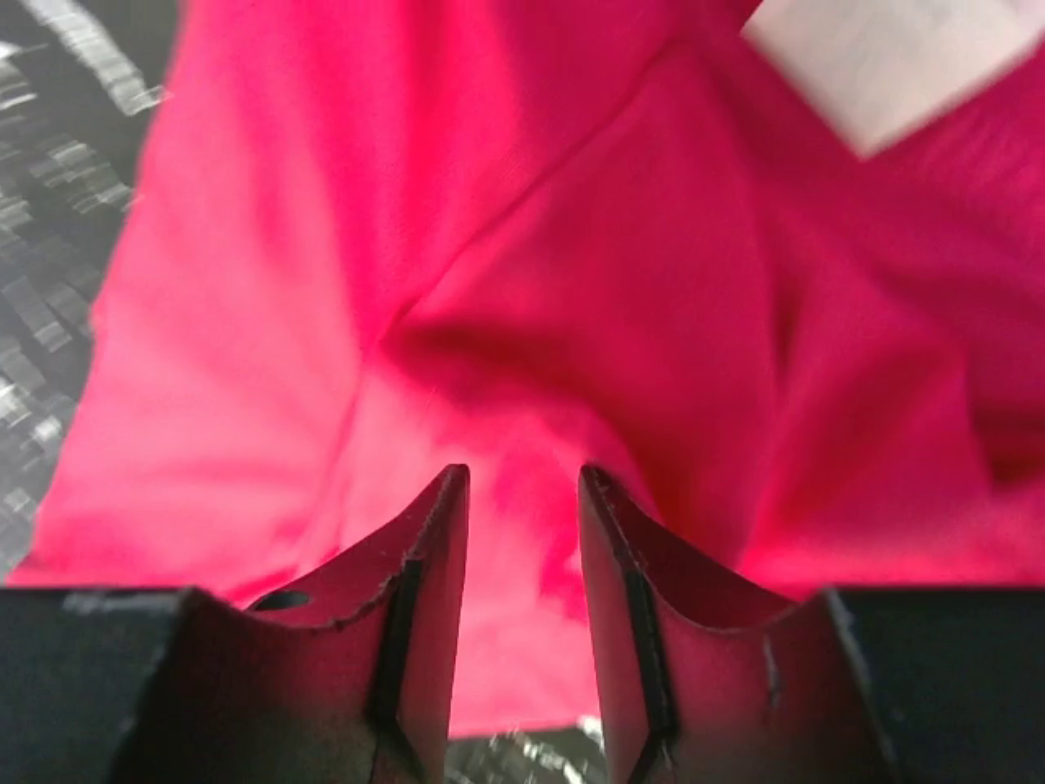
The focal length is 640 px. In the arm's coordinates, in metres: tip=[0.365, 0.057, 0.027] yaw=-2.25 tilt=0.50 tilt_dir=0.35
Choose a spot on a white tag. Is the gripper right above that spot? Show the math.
White tag: at (879, 66)
Going straight down, the gripper lands at: (539, 455)
Offset right in the picture: about 0.052 m
Offset up in the picture: about 0.087 m
Picture right, in the arm's axes = (cos(yaw), sin(yaw)) = (cos(-2.25), sin(-2.25)) = (-0.628, -0.778)
Picture up, in the arm's axes = (-sin(yaw), cos(yaw)) = (0.778, -0.628)
Move = offset right * picture right + offset up * picture up = 0.052 * (-0.628, -0.778) + 0.087 * (0.778, -0.628) = (0.035, -0.095) m
Target = tip + move = (0.365, 0.057) + (0.035, -0.095) = (0.400, -0.038) m
Distance to move = sqrt(0.035^2 + (-0.095)^2) = 0.101 m
Lined up (within 0.02 m)? 0.101 >= 0.02, so no
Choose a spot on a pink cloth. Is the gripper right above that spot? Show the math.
Pink cloth: at (520, 240)
Going straight down, the gripper lands at: (539, 455)
Offset right in the picture: about -0.006 m
Offset up in the picture: about 0.053 m
Picture right, in the arm's axes = (cos(yaw), sin(yaw)) = (cos(-2.25), sin(-2.25)) = (-0.628, -0.778)
Picture up, in the arm's axes = (-sin(yaw), cos(yaw)) = (0.778, -0.628)
Move = offset right * picture right + offset up * picture up = -0.006 * (-0.628, -0.778) + 0.053 * (0.778, -0.628) = (0.045, -0.029) m
Target = tip + move = (0.365, 0.057) + (0.045, -0.029) = (0.410, 0.028) m
Distance to move = sqrt(0.045^2 + (-0.029)^2) = 0.054 m
Lined up (within 0.02 m)? 0.054 >= 0.02, so no
